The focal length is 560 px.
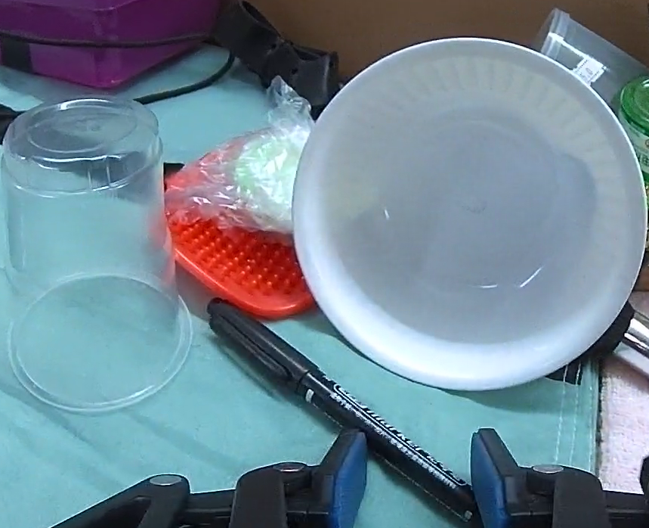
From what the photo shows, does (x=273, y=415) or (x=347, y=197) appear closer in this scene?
(x=273, y=415)

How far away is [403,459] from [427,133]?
4.57 inches

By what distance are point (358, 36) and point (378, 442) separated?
0.290 meters

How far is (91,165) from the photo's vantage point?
0.447 ft

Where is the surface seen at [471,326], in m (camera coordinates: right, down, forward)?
(0.054, 0.023, 0.202)

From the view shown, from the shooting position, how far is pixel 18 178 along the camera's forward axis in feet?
0.421

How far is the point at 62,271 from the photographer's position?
14.8 cm

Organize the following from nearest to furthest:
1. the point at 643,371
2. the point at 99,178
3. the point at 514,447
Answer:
the point at 99,178
the point at 514,447
the point at 643,371

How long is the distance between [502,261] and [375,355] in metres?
0.060

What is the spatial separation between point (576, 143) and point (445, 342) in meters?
0.085

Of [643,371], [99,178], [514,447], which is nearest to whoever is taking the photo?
[99,178]

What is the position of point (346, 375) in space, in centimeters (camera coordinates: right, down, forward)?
(0.7, 3.8, 19.1)

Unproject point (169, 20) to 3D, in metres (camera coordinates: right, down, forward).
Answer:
(-0.103, -0.154, 0.328)

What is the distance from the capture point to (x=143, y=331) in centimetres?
19.0

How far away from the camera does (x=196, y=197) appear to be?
20.9 cm

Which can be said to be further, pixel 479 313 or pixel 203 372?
pixel 479 313

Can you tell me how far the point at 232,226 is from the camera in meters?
0.212

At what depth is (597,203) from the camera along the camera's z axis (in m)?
0.172

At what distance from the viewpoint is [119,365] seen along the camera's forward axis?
178 mm

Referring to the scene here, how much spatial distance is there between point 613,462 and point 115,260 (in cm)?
17.8

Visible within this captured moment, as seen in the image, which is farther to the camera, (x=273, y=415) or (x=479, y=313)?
(x=479, y=313)

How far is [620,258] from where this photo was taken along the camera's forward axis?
6.55 inches

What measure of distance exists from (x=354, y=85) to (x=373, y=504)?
132 millimetres
